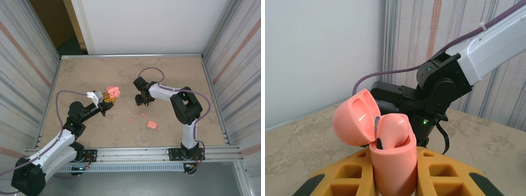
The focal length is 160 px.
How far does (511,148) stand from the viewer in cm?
49.7

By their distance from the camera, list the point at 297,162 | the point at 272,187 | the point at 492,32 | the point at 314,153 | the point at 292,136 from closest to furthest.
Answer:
the point at 492,32 < the point at 272,187 < the point at 297,162 < the point at 314,153 < the point at 292,136

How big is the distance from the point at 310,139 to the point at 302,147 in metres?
0.034

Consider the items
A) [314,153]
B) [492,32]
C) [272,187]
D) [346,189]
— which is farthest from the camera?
[314,153]

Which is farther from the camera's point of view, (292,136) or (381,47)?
(381,47)

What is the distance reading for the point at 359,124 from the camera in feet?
0.244

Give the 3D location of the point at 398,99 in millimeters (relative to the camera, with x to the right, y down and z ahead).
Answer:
(8, 5, 254)

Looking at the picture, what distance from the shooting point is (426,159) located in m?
0.077

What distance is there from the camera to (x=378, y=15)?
2.841 ft

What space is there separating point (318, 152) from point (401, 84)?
61.3 centimetres

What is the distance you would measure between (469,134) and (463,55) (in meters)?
0.414

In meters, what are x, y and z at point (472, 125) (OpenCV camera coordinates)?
(0.300, 0.110, 0.607)

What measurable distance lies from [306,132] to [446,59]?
47.7cm

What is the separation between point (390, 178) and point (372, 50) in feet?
2.964

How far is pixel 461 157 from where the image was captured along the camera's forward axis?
1.479 ft

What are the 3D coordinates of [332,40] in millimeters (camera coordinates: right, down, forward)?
(-267, -248, 692)

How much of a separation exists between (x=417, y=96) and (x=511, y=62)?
22.18 inches

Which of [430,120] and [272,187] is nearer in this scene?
[430,120]

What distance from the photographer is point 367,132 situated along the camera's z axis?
0.077m

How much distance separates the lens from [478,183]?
0.059 m

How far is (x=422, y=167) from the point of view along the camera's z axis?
0.071 m

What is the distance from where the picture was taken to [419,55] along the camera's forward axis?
829mm

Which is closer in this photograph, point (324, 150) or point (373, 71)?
point (324, 150)
